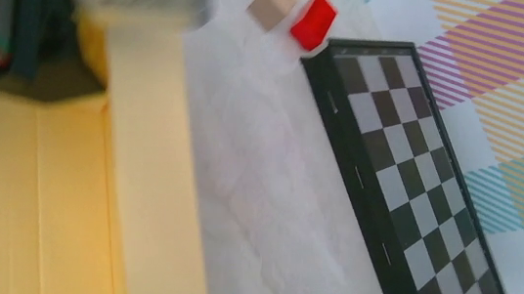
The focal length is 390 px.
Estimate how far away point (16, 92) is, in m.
0.172
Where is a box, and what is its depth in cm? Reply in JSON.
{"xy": [72, 197], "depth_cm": 22.9}
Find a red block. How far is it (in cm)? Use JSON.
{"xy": [314, 21], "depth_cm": 39.9}
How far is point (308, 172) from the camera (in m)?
0.368
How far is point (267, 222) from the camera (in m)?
0.321
